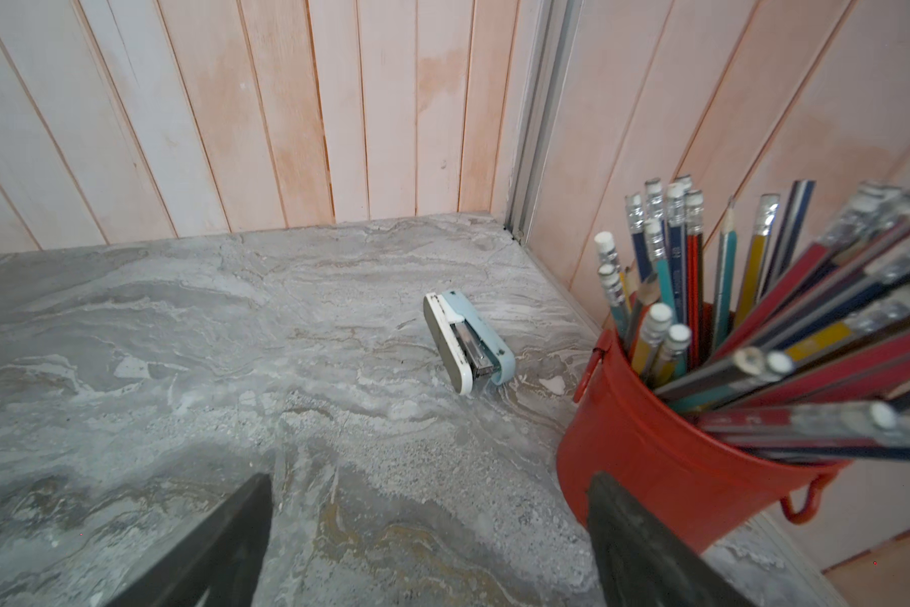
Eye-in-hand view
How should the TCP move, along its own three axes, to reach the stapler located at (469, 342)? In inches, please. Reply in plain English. It's 1.5 in to the right, 3.0 in down and 7.2 in forward in the gripper's frame.
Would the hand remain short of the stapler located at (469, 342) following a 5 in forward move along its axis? yes
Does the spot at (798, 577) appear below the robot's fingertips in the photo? Yes.
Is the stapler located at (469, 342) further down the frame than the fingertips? No.
